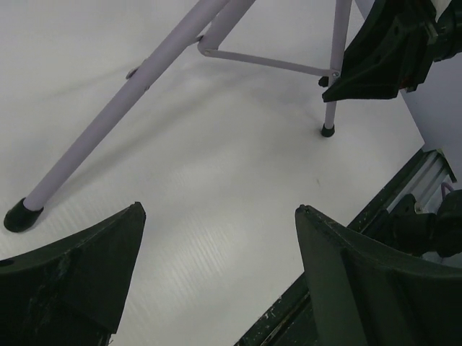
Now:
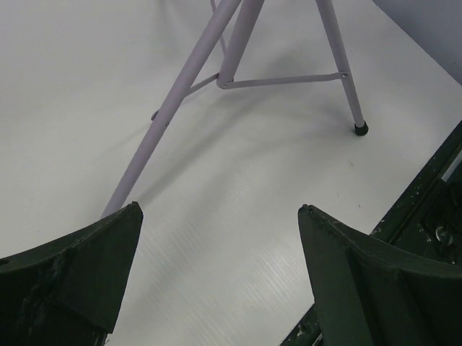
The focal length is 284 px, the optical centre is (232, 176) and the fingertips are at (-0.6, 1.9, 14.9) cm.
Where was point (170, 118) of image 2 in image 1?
[152, 82]
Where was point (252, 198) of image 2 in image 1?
[209, 191]
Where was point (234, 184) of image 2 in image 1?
[194, 171]
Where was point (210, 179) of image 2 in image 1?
[169, 161]
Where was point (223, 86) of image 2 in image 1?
[205, 53]
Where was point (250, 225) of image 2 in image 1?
[203, 222]
